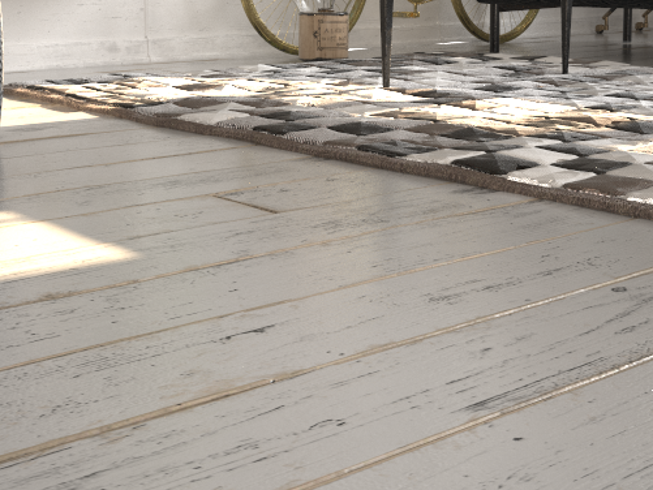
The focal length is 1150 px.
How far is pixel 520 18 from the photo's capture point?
471cm

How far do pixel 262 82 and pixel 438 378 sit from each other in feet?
6.75

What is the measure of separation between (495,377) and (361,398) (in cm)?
12

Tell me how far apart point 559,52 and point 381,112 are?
1.97 m

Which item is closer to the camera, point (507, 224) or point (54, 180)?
point (507, 224)

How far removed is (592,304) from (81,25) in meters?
2.80

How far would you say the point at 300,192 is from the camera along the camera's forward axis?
5.41 feet

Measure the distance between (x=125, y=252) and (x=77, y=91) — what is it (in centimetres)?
149

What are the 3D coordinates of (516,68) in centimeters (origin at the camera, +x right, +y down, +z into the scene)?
(55, -51, 329)

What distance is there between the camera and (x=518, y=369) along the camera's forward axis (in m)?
0.95

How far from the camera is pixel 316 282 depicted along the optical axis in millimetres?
1196

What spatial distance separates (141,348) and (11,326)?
141mm

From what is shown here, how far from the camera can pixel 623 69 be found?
3246mm

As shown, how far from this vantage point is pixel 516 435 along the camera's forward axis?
2.69 ft

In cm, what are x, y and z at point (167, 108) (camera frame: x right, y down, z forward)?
(-34, -29, 244)

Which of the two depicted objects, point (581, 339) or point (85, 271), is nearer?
point (581, 339)

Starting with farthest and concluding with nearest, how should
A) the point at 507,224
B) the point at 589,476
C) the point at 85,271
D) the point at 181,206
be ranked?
the point at 181,206
the point at 507,224
the point at 85,271
the point at 589,476

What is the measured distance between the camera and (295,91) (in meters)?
2.69

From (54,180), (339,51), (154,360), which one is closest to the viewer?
(154,360)

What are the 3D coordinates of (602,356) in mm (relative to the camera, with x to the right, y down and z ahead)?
(227, 90, 981)

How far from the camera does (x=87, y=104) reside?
255 centimetres

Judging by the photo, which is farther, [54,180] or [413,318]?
[54,180]

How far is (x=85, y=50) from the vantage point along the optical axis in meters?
3.63
